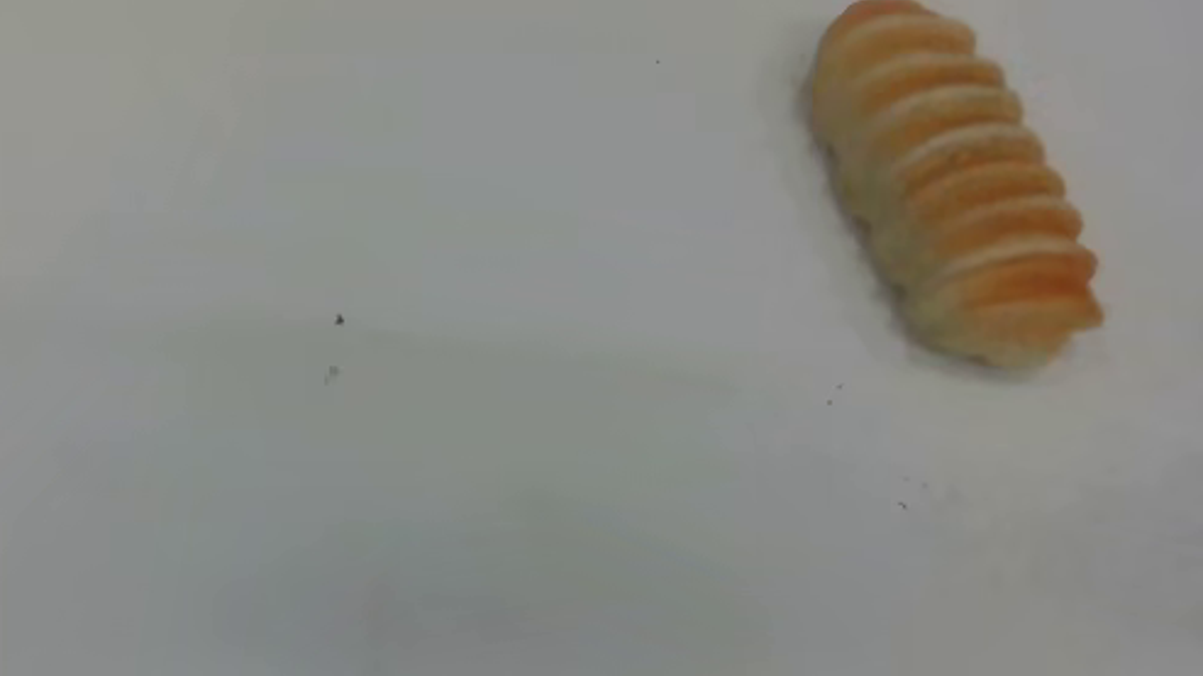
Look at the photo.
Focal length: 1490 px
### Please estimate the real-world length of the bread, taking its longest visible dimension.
Somewhere around 14.5 centimetres.

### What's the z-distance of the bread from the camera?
Roughly 48.9 centimetres.

